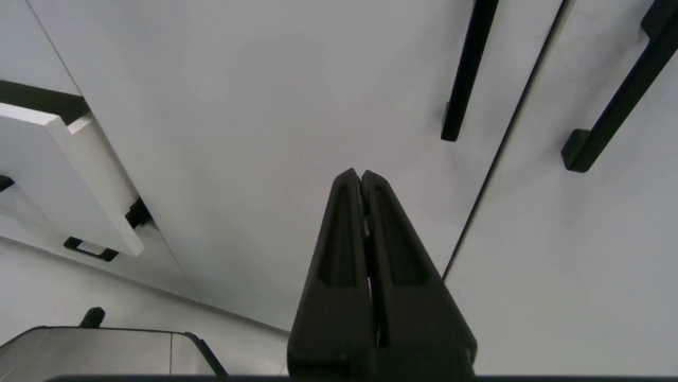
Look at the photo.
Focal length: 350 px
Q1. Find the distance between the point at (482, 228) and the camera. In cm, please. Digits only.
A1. 30

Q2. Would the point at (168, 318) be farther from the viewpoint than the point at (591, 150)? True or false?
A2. True.

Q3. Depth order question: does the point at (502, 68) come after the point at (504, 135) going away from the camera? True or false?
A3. False.

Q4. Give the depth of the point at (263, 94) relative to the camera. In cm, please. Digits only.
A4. 28

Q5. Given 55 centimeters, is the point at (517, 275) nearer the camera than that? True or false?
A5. True.

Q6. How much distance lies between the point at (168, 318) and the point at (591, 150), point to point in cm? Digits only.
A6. 76

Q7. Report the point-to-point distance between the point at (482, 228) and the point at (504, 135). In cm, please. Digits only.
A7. 9

